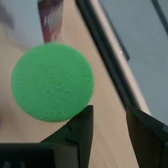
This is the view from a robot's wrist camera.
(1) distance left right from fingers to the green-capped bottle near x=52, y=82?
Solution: 35 millimeters to the left
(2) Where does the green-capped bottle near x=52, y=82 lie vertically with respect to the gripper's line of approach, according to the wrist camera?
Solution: 28 millimeters up
